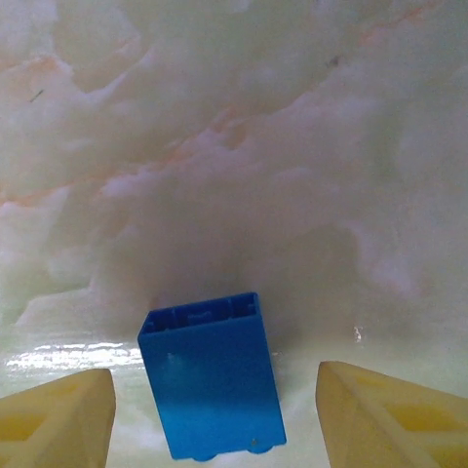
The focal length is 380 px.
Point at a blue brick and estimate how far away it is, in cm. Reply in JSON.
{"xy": [206, 355], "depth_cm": 9.4}
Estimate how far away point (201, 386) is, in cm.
9.6
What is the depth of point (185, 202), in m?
0.10
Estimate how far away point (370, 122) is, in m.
0.09
